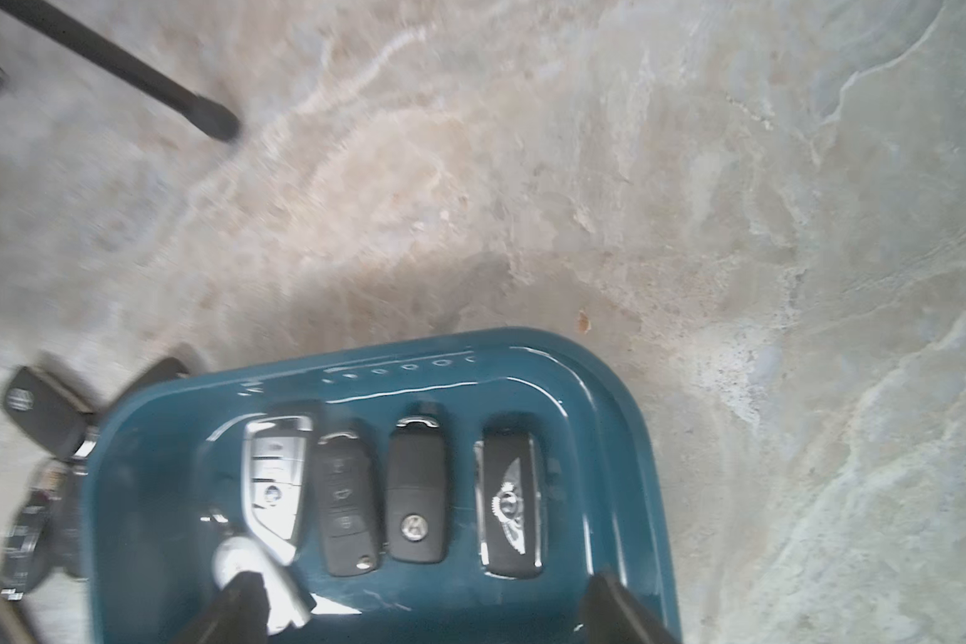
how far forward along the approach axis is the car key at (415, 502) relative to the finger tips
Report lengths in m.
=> The car key at (415, 502) is 0.097 m ahead.
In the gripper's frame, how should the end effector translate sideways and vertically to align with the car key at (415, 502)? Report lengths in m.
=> Go 0.005 m left and 0.078 m down.
